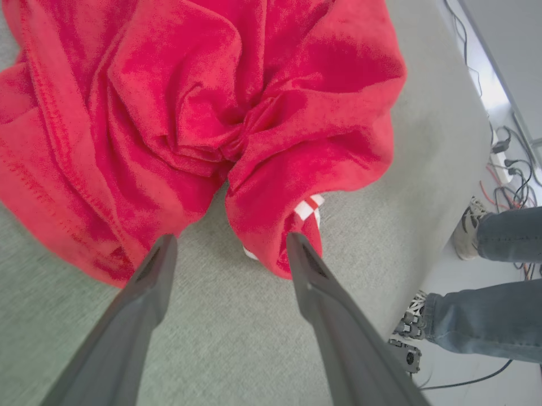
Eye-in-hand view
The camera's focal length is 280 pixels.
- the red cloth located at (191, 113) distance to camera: 153mm.
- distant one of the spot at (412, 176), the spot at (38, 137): The spot at (412, 176).
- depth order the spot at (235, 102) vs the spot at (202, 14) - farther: The spot at (235, 102).
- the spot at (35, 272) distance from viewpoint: 129mm.
